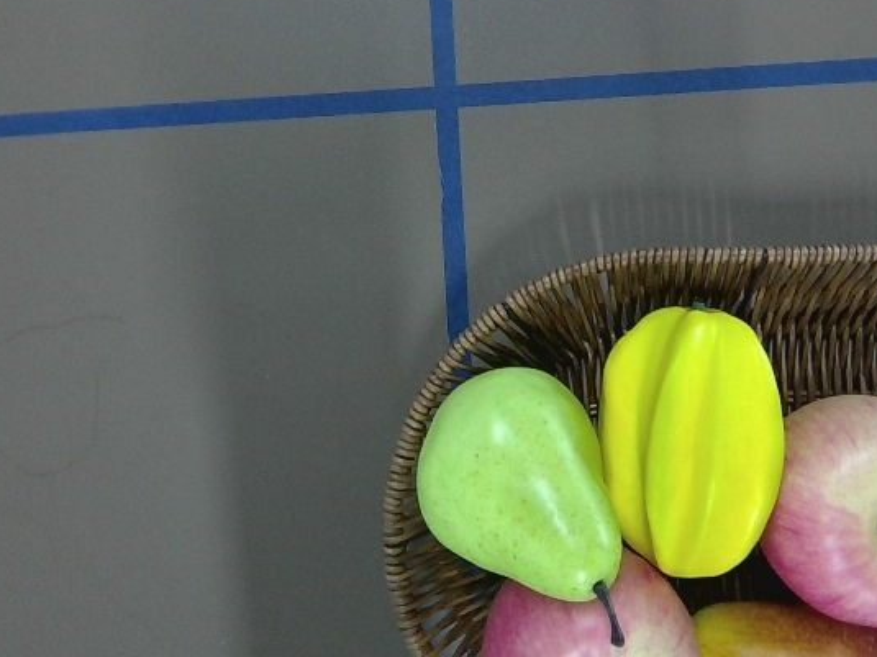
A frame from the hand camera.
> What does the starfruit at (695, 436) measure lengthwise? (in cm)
Lengthwise, the starfruit at (695, 436) comes in at around 9.9 centimetres.
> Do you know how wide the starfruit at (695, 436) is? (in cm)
A grasp on the starfruit at (695, 436) requires a jaw opening of about 6.7 centimetres.
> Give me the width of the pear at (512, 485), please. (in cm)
The real width of the pear at (512, 485) is roughly 6.8 centimetres.
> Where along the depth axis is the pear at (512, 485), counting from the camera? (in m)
The distance between the lens and the pear at (512, 485) is 0.264 metres.
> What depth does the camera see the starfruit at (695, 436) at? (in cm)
The estimated depth of the starfruit at (695, 436) from the camera is 27.3 centimetres.
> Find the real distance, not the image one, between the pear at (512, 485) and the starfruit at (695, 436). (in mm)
Measured point to point, the pear at (512, 485) and the starfruit at (695, 436) are 69 millimetres apart.
